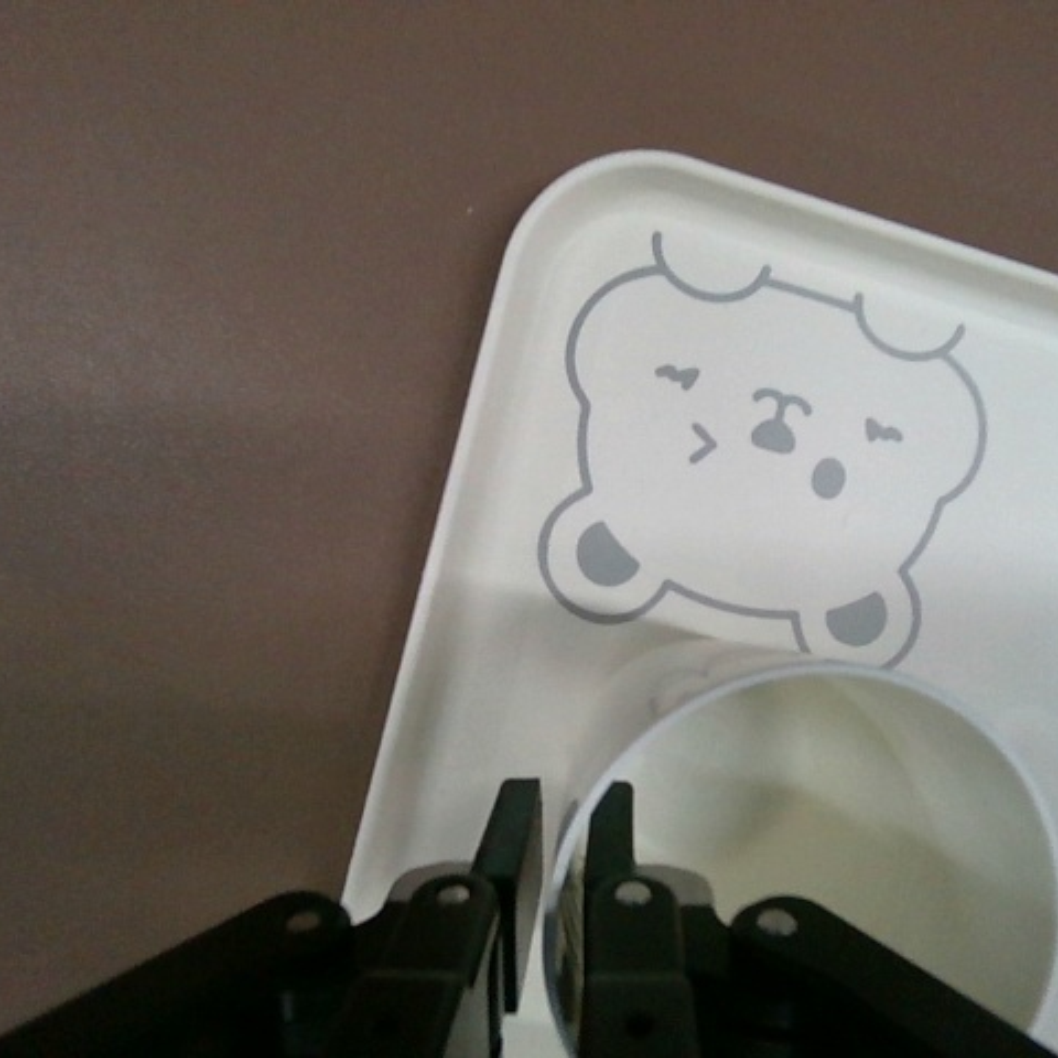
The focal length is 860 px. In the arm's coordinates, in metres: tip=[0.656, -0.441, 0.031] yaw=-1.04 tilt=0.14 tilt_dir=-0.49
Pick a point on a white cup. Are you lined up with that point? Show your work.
White cup: pixel (838, 783)
Going straight down, the gripper lands at: (563, 861)
Offset right in the picture ≈ 0.065 m
Offset up in the picture ≈ 0.004 m
Picture right, in the arm's axes = (cos(yaw), sin(yaw)) = (cos(-1.04), sin(-1.04)) = (0.506, -0.862)
Picture up, in the arm's axes = (-sin(yaw), cos(yaw)) = (0.862, 0.506)
Move = offset right × picture right + offset up × picture up = 0.065 × (0.506, -0.862) + 0.004 × (0.862, 0.506) = (0.036, -0.054) m
New position = tip + move = (0.656, -0.441) + (0.036, -0.054) = (0.692, -0.495) m
Length of the move = √(0.036² + (-0.054)²) = 0.065 m
Lined up (within 0.02 m)? 0.065 ≥ 0.02, so no
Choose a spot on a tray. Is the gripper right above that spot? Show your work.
Tray: pixel (770, 417)
Going straight down, the gripper lands at: (563, 861)
Offset right in the picture ≈ 0.052 m
Offset up in the picture ≈ 0.089 m
Picture right, in the arm's axes = (cos(yaw), sin(yaw)) = (cos(-1.04), sin(-1.04)) = (0.506, -0.862)
Picture up, in the arm's axes = (-sin(yaw), cos(yaw)) = (0.862, 0.506)
Move = offset right × picture right + offset up × picture up = 0.052 × (0.506, -0.862) + 0.089 × (0.862, 0.506) = (0.103, 0.000) m
New position = tip + move = (0.656, -0.441) + (0.103, 0.000) = (0.759, -0.441) m
Length of the move = √(0.103² + 0.000²) = 0.103 m
Lined up (within 0.02 m)? 0.103 ≥ 0.02, so no
